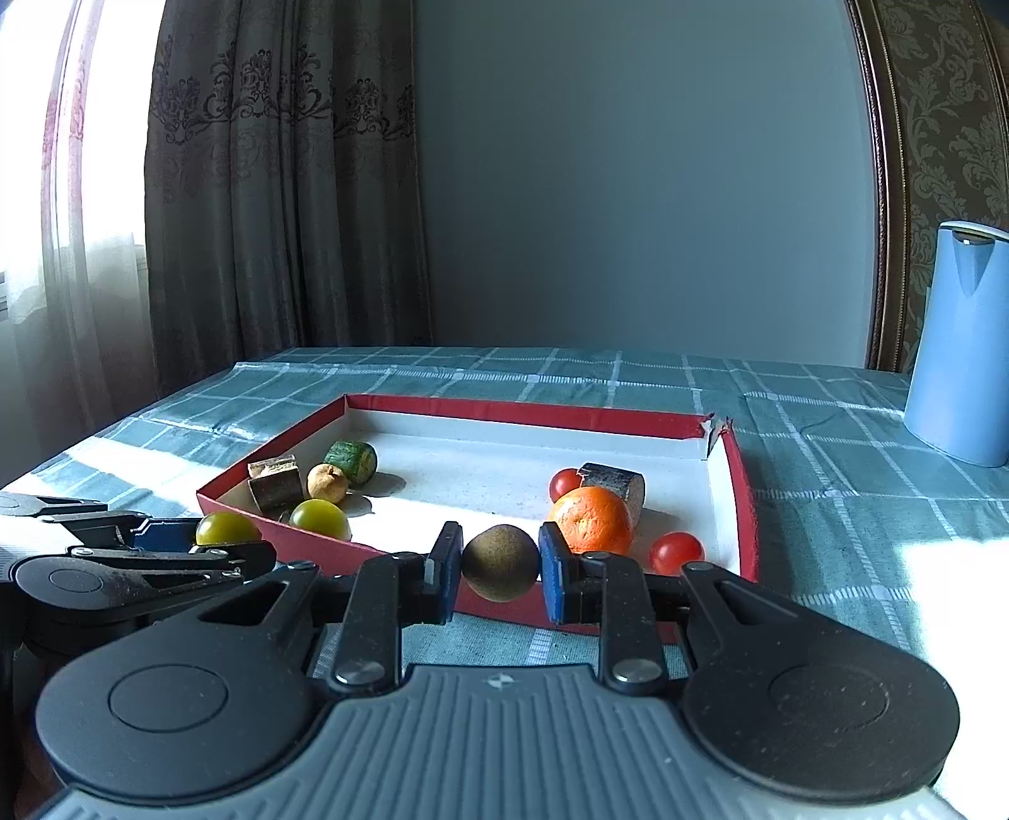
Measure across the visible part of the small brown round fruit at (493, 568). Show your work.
True span ≈ 2.1 cm
Edges: (468, 584), (535, 544)
Span in pixels = √((535 - 468)² + (584 - 544)²) = 78 px
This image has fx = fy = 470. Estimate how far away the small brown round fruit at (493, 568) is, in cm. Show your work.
Depth = focal length · true span / span in pixels = 470 · 2.1 / 78 = 12.7 cm
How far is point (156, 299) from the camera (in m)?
0.734
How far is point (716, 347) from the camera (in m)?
1.048
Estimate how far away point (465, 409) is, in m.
0.386
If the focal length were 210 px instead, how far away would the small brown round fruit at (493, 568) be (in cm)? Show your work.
Depth = focal length · true span / span in pixels = 210 · 2.1 / 78 = 5.7 cm
